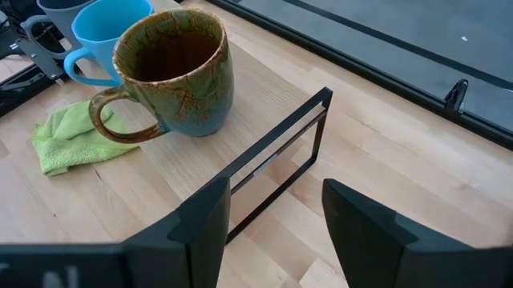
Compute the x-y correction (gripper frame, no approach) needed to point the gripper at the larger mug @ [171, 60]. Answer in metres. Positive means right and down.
[-0.100, -0.042]

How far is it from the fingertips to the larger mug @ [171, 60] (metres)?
0.219

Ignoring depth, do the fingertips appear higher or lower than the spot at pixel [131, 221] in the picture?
higher

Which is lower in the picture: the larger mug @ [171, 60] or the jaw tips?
the jaw tips

